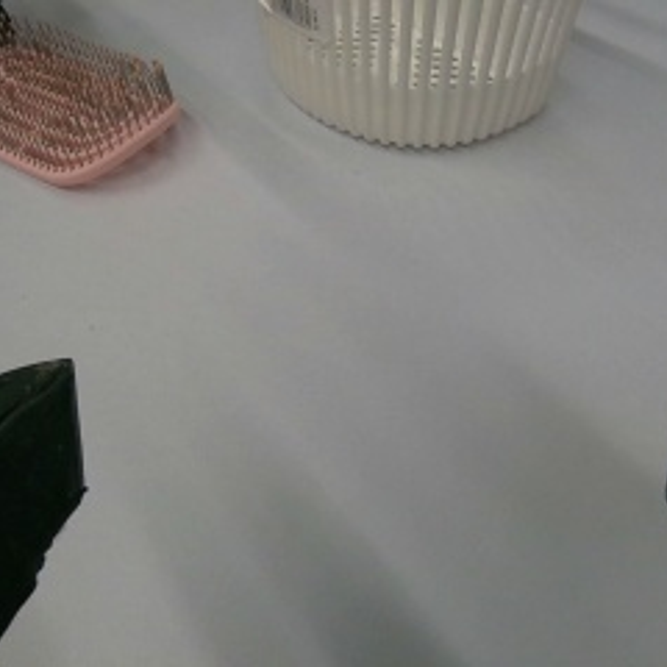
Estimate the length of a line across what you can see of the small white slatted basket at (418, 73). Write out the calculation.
True span ≈ 12.1 cm
Opposite edges: (276, 73), (551, 73)
Apparent span = 551 - 276 = 275 px
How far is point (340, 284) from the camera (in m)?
0.224
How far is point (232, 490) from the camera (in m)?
0.178
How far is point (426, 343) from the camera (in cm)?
20.7
